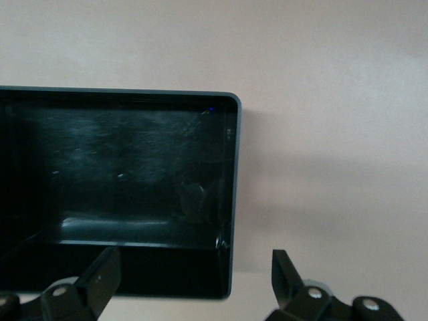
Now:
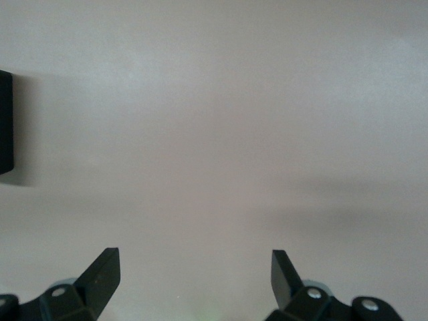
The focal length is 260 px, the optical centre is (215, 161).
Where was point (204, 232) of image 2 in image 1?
[118, 307]
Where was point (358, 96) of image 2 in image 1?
[344, 140]
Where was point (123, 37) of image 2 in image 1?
out of view
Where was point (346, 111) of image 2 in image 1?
[327, 159]
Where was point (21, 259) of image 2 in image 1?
out of view
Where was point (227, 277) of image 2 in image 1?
out of view
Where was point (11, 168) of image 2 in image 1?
out of view
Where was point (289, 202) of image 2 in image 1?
[237, 276]
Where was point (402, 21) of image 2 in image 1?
[417, 39]
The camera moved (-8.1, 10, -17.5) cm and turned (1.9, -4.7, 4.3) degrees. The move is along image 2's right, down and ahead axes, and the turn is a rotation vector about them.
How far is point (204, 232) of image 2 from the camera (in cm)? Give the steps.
Match in image 1: (118, 307)
Lens distortion: small
Without the rotation = (118, 307) rotated by (-1.9, 4.7, -4.3) degrees = (151, 321)
Shift in y = 321 - 232 = 89 px
Pixels from centre = 321 - 161 = 160 px
Depth = (focal length * move down - pixels from centre * move ahead) / shift = (260 * 10 - 160 * (-17.5)) / 89 = (2600 - (-2800)) / 89 = 5400 / 89 = 60.7 cm
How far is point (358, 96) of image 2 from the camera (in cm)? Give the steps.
Match in image 1: (344, 140)
Lens distortion: small
Without the rotation = (344, 140) rotated by (-1.9, 4.7, -4.3) degrees = (370, 137)
Shift in y = 137 - 96 = 41 px
Pixels from centre = 137 - 161 = -24 px
Depth = (focal length * move down - pixels from centre * move ahead) / shift = (260 * 10 - (-24) * (-17.5)) / 41 = (2600 - 420) / 41 = 2180 / 41 = 53.2 cm
